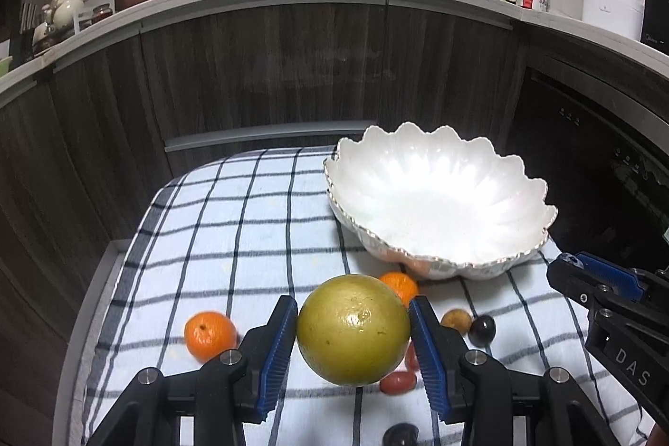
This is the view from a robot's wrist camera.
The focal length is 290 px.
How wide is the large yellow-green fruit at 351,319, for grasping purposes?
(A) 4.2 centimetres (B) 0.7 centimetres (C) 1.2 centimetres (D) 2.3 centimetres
A
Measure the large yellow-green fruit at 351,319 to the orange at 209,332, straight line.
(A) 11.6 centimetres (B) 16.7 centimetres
B
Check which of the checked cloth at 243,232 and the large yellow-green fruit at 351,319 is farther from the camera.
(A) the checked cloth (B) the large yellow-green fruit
A
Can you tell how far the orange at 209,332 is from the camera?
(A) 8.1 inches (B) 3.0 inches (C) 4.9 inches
A
